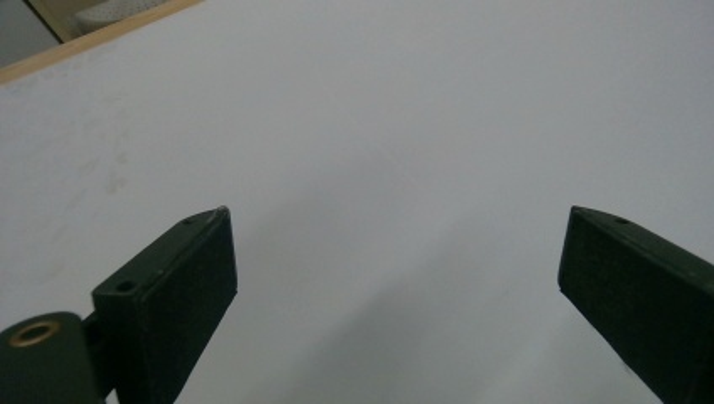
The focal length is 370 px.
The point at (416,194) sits 7 inches from the camera.
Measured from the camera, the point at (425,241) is 6 inches away.
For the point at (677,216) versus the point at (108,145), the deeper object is the point at (108,145).
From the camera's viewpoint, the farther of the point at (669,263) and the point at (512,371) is the point at (512,371).
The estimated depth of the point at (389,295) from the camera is 6 inches.
